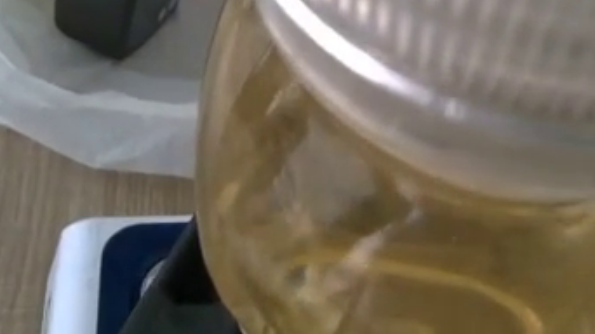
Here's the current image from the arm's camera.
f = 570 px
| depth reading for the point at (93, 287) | 7.3 in |
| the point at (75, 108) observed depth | 9.1 in |
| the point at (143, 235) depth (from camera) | 7.8 in |
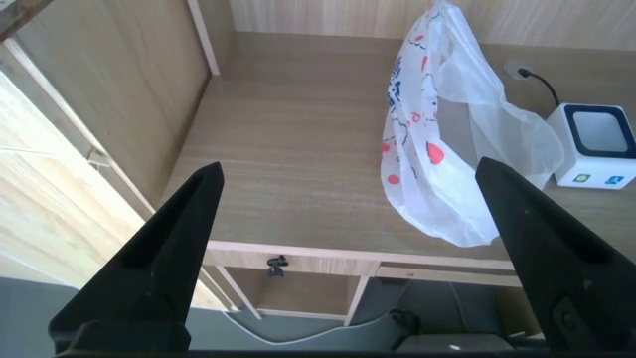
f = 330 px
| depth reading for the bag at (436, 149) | 15.0 in |
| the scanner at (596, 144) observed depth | 17.4 in |
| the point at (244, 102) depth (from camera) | 22.2 in |
